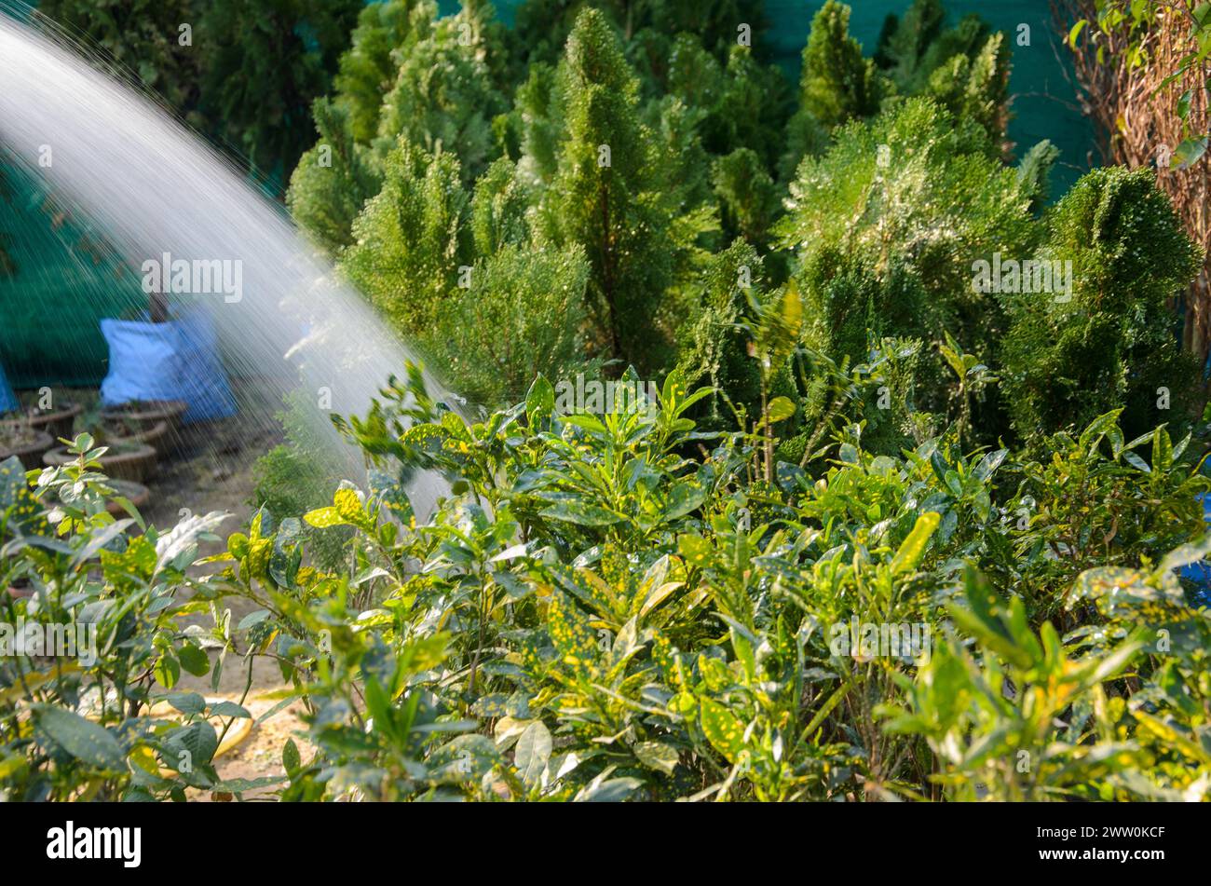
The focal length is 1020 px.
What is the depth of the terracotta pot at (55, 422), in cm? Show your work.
Edges: (28, 416), (77, 416)
Actual size ≈ 29.0 cm
Apparent size = 77 − 28 = 49 px
Distance from the camera = focal length × actual size ÷ apparent size = 1020 × 29.0 ÷ 49 = 603.7 cm
